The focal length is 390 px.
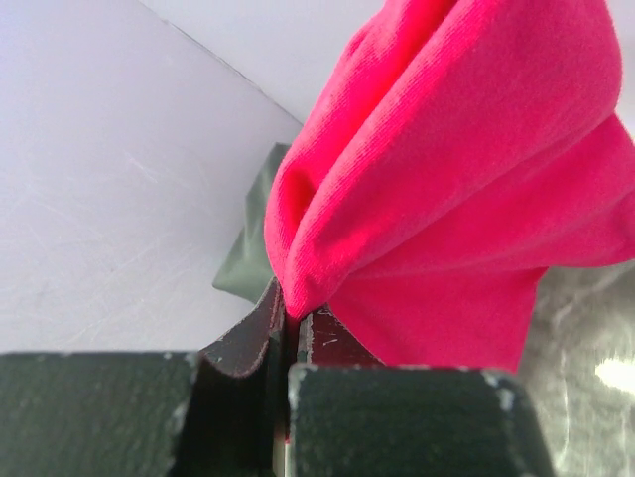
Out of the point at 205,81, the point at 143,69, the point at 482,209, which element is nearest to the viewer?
the point at 482,209

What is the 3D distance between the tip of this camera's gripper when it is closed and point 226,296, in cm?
40.4

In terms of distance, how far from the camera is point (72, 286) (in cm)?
40.2

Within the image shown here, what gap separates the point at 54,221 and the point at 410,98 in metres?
0.40

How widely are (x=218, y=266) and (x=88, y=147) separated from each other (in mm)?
207

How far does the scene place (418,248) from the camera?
136 mm

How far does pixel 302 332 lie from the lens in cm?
9.3

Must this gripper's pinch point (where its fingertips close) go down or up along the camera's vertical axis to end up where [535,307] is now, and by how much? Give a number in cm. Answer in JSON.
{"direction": "down", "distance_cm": 3.7}

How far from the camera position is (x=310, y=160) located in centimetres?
10.9

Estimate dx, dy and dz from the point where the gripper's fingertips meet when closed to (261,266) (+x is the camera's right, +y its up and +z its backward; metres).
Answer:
(-0.047, -0.007, -0.229)

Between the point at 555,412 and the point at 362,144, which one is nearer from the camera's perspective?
the point at 362,144

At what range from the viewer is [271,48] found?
401mm

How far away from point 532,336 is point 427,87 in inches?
11.18

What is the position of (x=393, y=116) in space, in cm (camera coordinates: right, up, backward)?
(2.0, 3.1, -9.8)

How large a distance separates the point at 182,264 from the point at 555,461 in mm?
416

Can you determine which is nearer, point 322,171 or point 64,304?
point 322,171

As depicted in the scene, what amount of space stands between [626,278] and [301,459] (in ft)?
1.12

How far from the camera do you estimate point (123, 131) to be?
1.349 ft

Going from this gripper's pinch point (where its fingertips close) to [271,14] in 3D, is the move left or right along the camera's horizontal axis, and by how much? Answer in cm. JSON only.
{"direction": "left", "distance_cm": 3.4}

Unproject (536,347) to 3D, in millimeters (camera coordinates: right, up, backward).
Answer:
(175, -85, -307)

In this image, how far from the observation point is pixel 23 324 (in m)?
0.38

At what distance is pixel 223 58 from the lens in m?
0.46

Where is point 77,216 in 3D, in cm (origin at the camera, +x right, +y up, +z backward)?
(-24.5, 2.6, -39.6)

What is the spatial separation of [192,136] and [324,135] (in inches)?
15.73

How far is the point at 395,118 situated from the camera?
0.321 feet

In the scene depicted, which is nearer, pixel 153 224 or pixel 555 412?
pixel 555 412

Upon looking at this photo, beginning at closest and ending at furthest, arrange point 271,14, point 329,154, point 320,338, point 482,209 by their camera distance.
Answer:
1. point 320,338
2. point 329,154
3. point 482,209
4. point 271,14
